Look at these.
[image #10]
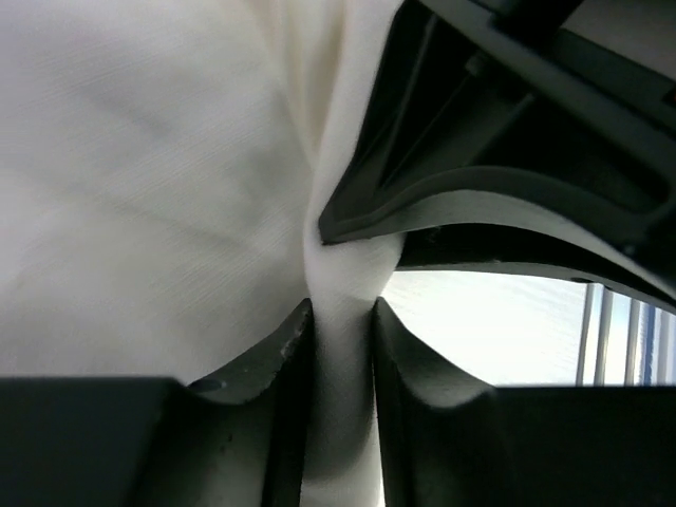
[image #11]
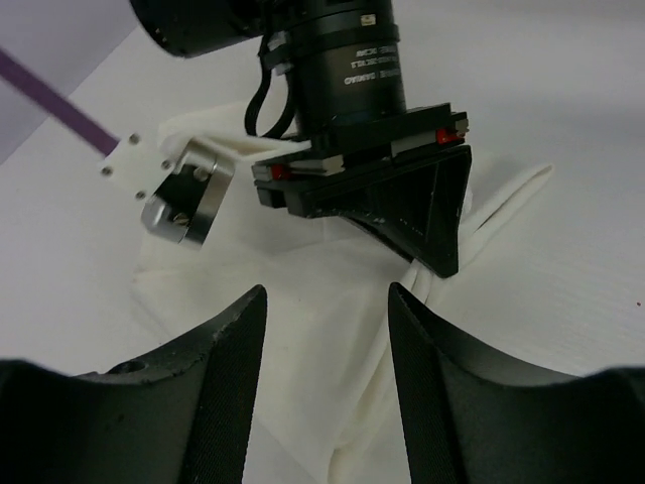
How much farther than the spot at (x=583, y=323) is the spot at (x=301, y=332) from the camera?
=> approximately 41 millimeters
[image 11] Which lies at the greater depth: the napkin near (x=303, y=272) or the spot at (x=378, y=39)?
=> the napkin near (x=303, y=272)
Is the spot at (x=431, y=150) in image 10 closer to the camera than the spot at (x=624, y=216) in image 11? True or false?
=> true
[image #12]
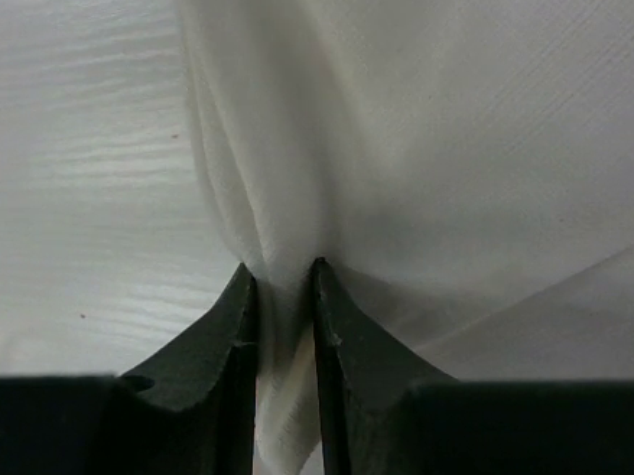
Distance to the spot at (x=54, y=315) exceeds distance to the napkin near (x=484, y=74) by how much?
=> approximately 115 millimeters
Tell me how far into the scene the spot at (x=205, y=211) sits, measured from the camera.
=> approximately 164 millimeters
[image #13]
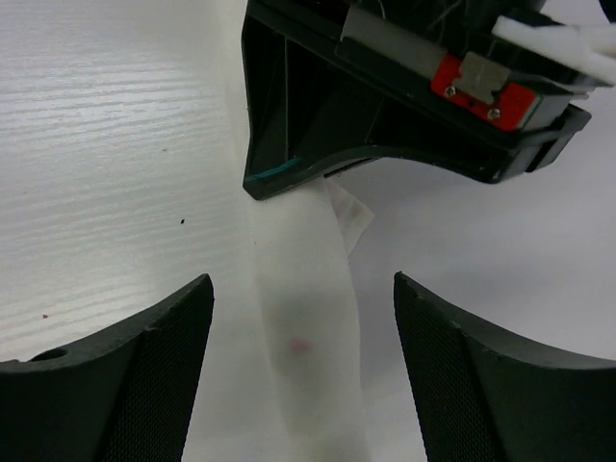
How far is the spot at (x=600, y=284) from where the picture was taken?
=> approximately 262 millimeters
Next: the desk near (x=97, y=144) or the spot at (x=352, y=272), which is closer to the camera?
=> the desk near (x=97, y=144)
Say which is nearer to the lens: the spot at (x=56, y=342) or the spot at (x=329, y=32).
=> the spot at (x=329, y=32)
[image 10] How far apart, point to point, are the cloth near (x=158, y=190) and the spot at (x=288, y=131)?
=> approximately 53 millimeters
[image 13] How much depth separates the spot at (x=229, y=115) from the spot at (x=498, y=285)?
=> approximately 46 millimeters
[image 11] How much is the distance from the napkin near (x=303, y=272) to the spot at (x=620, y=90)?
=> approximately 271 millimeters
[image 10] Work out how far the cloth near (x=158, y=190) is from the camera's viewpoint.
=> approximately 134 millimeters
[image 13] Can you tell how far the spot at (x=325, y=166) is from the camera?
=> approximately 135 millimeters
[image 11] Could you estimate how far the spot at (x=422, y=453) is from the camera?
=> approximately 96 millimeters
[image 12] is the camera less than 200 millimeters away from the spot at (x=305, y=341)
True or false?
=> true
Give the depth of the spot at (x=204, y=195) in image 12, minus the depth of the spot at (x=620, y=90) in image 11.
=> -132 millimeters
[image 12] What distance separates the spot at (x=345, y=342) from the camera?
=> approximately 103 millimeters
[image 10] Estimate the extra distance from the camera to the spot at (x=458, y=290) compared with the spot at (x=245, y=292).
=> approximately 48 millimeters
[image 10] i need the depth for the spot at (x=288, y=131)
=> approximately 158 millimeters
